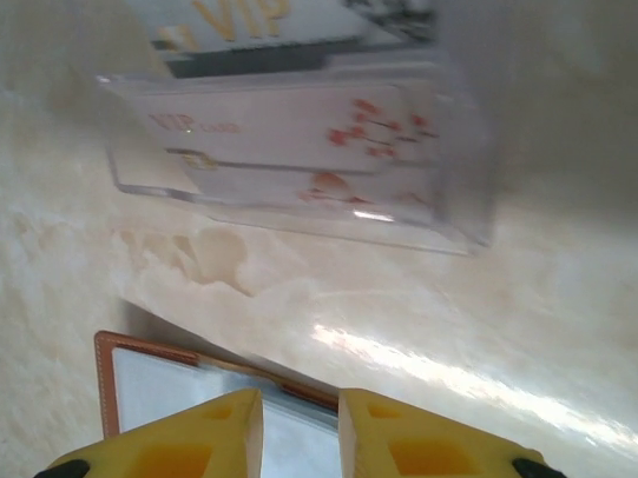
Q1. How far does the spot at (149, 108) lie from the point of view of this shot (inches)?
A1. 5.3

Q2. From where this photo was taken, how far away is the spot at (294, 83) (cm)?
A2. 10.6

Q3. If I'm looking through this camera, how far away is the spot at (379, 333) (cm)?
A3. 16.2

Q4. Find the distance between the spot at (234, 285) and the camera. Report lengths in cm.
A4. 19.1

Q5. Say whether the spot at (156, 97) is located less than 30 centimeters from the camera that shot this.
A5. Yes

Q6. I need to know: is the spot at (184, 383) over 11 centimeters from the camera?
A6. Yes

